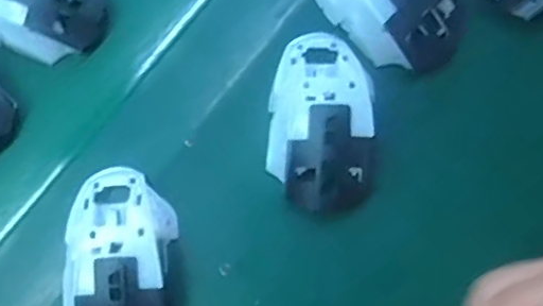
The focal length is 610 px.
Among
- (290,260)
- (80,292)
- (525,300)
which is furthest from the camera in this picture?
(290,260)

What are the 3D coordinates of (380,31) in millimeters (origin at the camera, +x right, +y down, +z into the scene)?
(69, -77, 396)

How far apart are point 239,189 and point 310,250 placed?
2.41 inches

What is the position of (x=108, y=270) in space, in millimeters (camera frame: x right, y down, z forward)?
(-95, 68, 347)

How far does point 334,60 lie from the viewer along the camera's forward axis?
0.396 m

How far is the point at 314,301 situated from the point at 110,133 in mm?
180

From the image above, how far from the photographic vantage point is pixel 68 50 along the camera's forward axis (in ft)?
1.345

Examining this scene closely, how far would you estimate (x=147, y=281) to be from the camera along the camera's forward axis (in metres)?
0.351

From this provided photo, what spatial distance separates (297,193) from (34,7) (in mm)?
210

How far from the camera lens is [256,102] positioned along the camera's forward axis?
16.59 inches

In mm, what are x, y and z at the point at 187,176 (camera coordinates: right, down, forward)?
(-58, 17, 410)

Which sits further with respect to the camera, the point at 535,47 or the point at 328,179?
the point at 535,47

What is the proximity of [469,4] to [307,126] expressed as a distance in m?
0.144

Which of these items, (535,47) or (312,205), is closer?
(312,205)

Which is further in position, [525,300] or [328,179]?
[328,179]

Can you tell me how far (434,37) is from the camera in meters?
0.407

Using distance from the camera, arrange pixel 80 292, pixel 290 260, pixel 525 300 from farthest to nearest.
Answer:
pixel 290 260 > pixel 80 292 > pixel 525 300

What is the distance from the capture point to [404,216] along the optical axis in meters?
0.403

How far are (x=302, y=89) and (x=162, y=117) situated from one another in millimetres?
107

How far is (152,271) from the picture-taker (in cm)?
35.2

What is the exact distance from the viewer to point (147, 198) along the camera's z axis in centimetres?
37.1

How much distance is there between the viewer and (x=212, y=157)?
413mm

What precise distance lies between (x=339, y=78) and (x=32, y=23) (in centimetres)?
20.4
